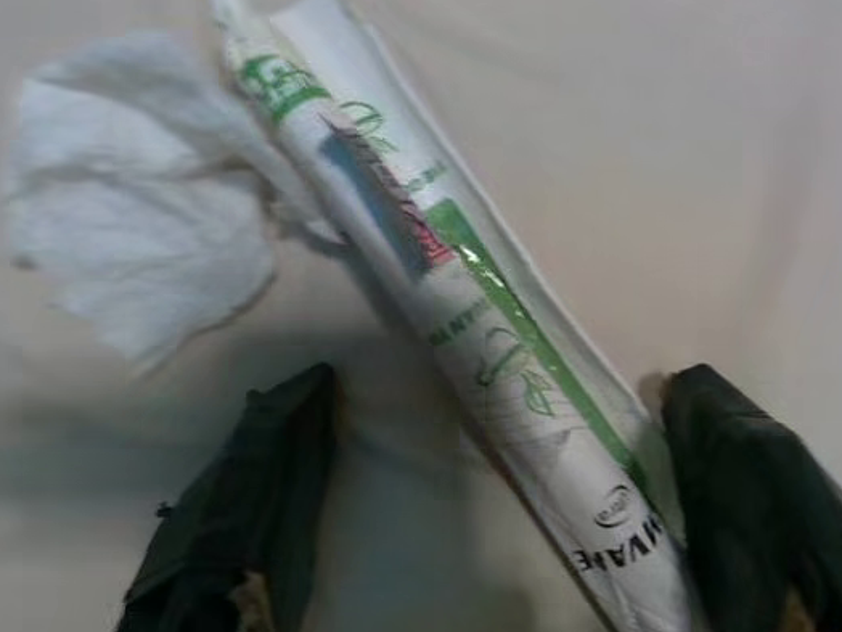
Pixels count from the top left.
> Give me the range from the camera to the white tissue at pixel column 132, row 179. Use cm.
It's about 9.4 cm away.
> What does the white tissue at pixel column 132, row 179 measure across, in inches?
Looks like 1.7 in.
